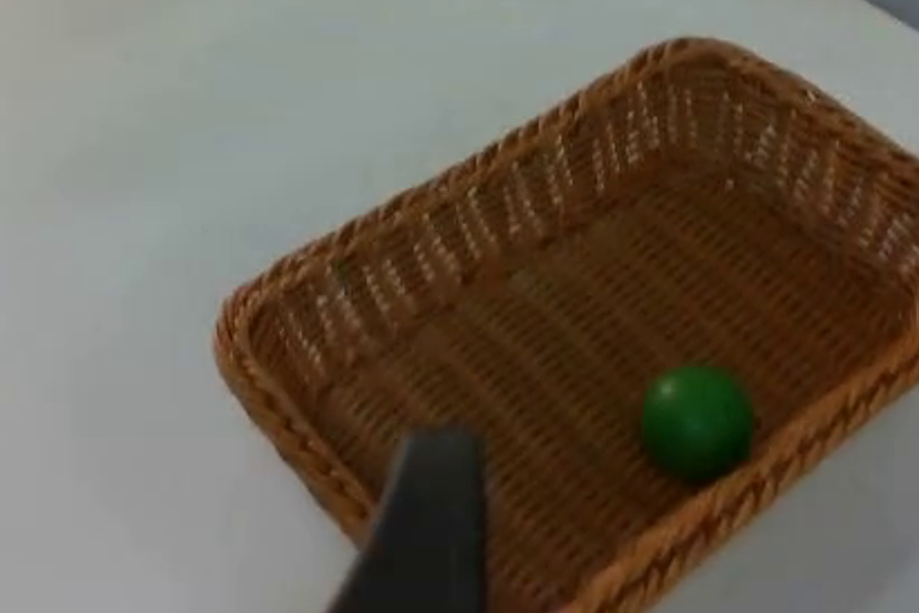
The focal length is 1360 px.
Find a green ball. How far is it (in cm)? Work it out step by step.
Pixel: (698, 423)
Opposite edges: (642, 423), (754, 423)
Span in the image = 754 - 642 = 112 px
True span ~ 4.3 cm
Distance = focal length * true span / span in the image = 1360 * 4.3 / 112 = 52.2 cm
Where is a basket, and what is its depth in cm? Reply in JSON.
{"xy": [698, 211], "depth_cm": 65.3}
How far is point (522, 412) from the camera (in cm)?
57.6
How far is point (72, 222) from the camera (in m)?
0.648
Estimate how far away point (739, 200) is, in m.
0.659
